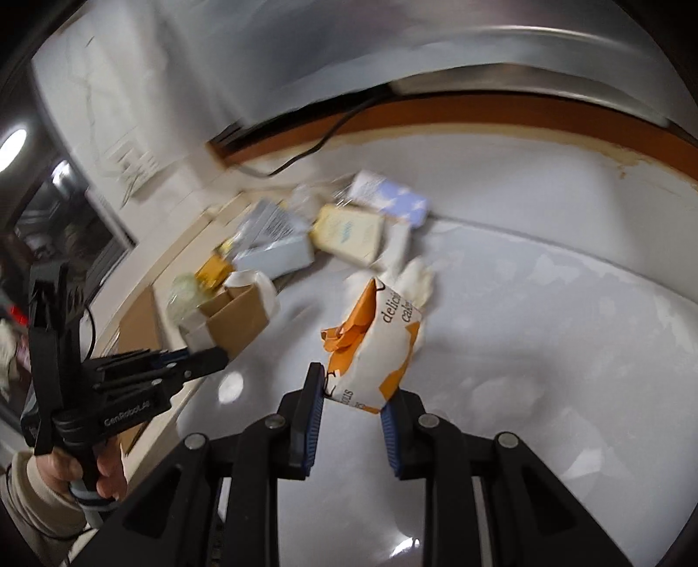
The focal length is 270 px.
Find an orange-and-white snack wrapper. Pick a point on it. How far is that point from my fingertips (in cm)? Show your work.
Where the fingertips would meet: at (353, 372), depth ≈ 12.9 cm
Orange-and-white snack wrapper: at (371, 347), depth ≈ 9.1 cm
Ahead = object depth − fingertip depth = 9.1 − 12.9 = -3.8 cm
Right of the fingertips ≈ 0.6 cm
Down from the fingertips ≈ -2.0 cm
Total distance = √(ahead² + right² + down²) = √((-3.8)² + 0.6² + (-2.0)²) = 4.3 cm
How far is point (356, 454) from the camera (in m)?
0.170
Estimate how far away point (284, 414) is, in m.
0.084
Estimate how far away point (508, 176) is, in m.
0.196
